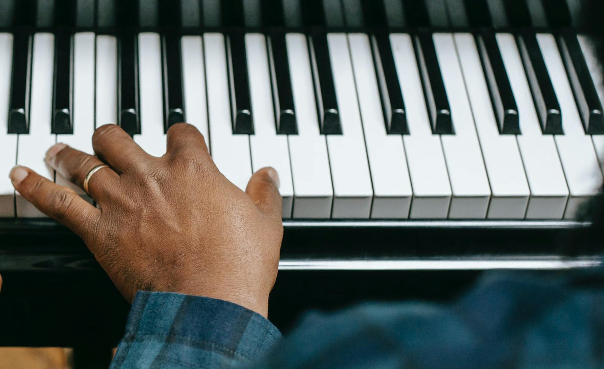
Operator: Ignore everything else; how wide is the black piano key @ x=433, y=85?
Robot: Best guess: 13 millimeters.
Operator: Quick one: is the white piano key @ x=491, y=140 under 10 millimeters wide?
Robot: no
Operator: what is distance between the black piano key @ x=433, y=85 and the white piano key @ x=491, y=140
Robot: It comes to 53 millimeters.
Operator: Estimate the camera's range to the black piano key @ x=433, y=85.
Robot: It's roughly 689 millimeters from the lens.
